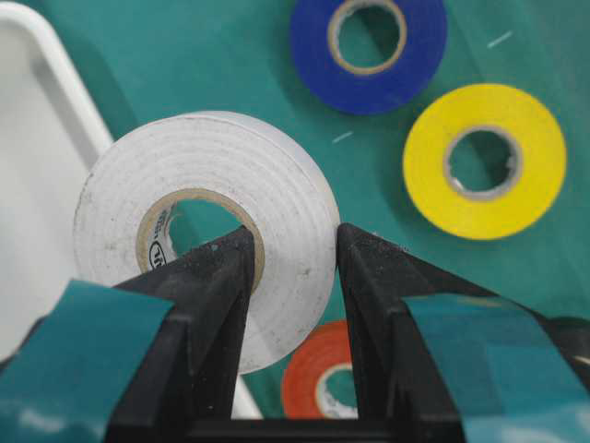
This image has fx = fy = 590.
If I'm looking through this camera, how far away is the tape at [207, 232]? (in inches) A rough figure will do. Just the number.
13
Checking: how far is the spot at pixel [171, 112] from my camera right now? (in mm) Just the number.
325
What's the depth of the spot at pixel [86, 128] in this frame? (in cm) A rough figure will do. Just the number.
31
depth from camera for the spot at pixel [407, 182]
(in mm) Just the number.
291
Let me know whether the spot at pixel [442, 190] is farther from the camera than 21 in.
no
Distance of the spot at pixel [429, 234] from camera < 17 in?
yes
